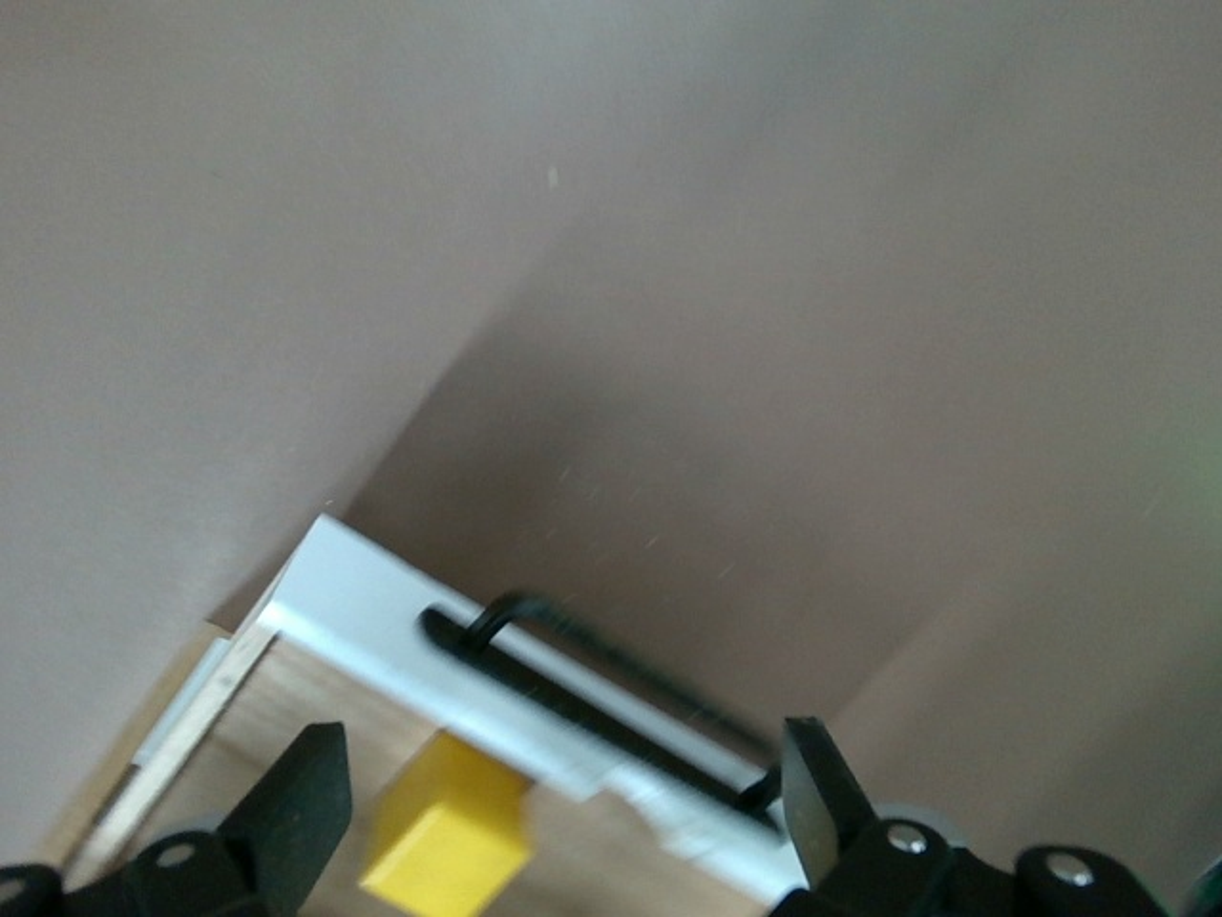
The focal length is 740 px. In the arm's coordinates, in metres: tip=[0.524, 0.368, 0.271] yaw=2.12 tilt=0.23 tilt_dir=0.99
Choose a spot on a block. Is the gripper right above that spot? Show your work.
Block: at (451, 841)
Going straight down, the gripper lands at: (542, 414)
Error right in the image: about -0.046 m
Error up in the image: about -0.128 m
Image right, in the arm's axes = (cos(yaw), sin(yaw)) = (cos(2.12), sin(2.12)) = (-0.522, 0.853)
Image up, in the arm's axes = (-sin(yaw), cos(yaw)) = (-0.853, -0.522)
Move = error right * image right + error up * image up = -0.046 * (-0.522, 0.853) + (-0.128) * (-0.853, -0.522) = (0.133, 0.028) m
Target = tip + move = (0.524, 0.368) + (0.133, 0.028) = (0.657, 0.396) m
Distance to move = sqrt(0.133^2 + 0.028^2) = 0.136 m
Lined up (within 0.02 m)? 0.136 >= 0.02, so no
